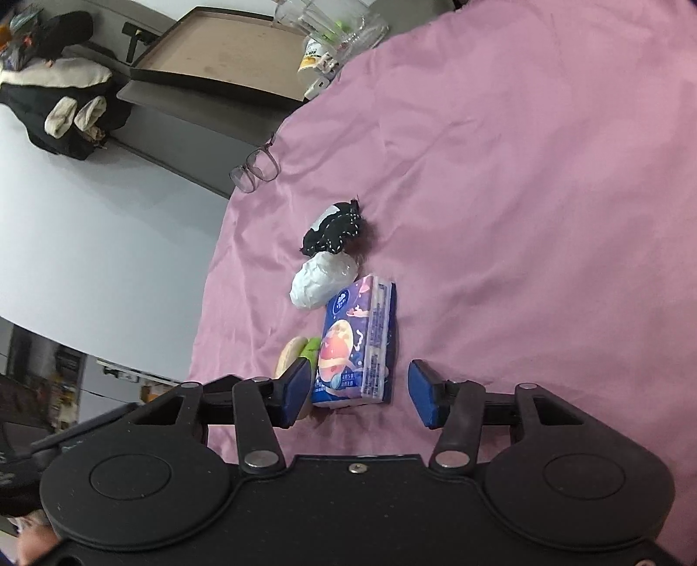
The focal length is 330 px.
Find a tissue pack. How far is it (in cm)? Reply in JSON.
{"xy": [356, 352], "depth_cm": 16.6}
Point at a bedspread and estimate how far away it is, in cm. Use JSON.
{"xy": [514, 148], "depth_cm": 15.1}
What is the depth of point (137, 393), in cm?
194.4
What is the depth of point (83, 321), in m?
0.951
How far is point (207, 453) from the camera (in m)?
0.053
